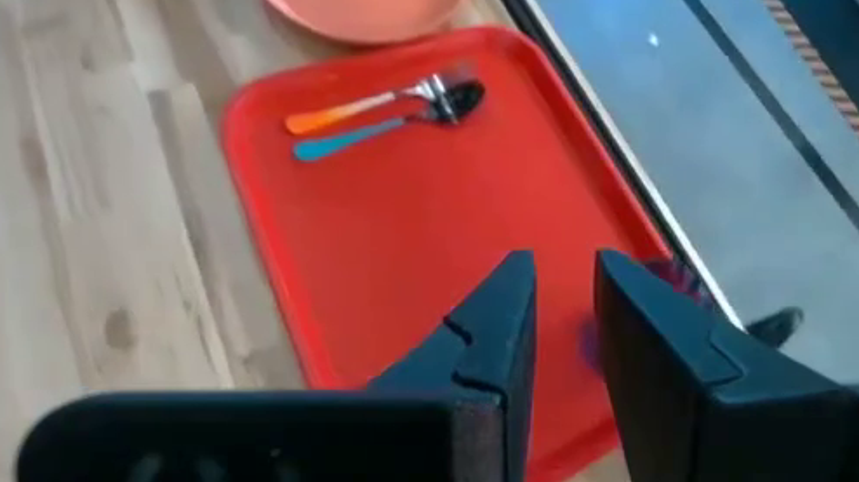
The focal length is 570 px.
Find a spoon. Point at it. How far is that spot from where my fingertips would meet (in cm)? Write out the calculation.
Where the fingertips would meet: at (569, 272), depth ≈ 10.9 cm
Spoon: at (446, 112), depth ≈ 60.3 cm
Ahead = object depth - fingertip depth = 60.3 - 10.9 = 49.4 cm
Right of the fingertips ≈ -8.4 cm
Down from the fingertips ≈ -8.7 cm
Distance = √(ahead² + right² + down²) = √(49.4² + (-8.4)² + (-8.7)²) = 50.9 cm
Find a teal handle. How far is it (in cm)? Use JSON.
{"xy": [315, 148], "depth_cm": 55.4}
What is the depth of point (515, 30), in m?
0.696
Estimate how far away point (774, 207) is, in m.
1.778
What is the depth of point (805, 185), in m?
1.859
